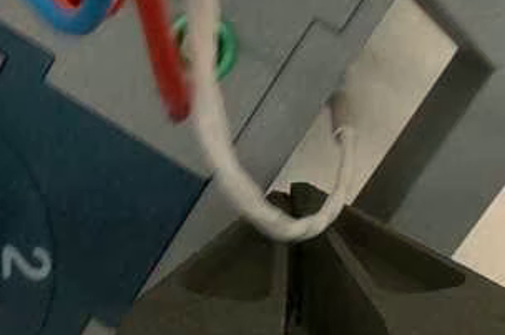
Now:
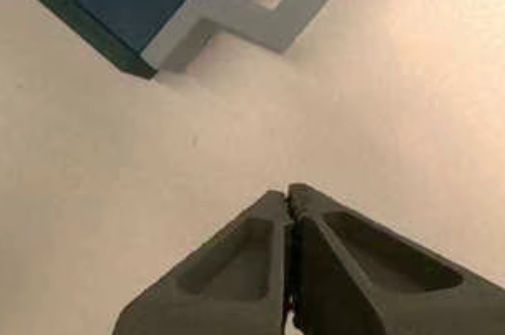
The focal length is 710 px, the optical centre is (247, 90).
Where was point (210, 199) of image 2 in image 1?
out of view
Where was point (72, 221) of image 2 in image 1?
out of view
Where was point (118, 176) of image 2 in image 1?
out of view
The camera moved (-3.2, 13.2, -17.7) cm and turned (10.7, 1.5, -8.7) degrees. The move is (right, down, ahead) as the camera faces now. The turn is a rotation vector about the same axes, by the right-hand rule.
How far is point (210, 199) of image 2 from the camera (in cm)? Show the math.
In image 1: out of view, so can't triangulate
Estimated depth ~ 39.5 cm
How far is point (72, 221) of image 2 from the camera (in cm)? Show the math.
In image 1: out of view, so can't triangulate
Estimated depth ~ 39.9 cm
